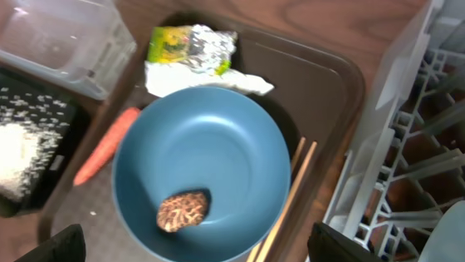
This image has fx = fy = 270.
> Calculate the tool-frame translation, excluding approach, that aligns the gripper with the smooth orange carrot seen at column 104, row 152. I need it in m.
0.131 meters to the left, then 0.085 meters down
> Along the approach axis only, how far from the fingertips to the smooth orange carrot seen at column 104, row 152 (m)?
0.255 meters
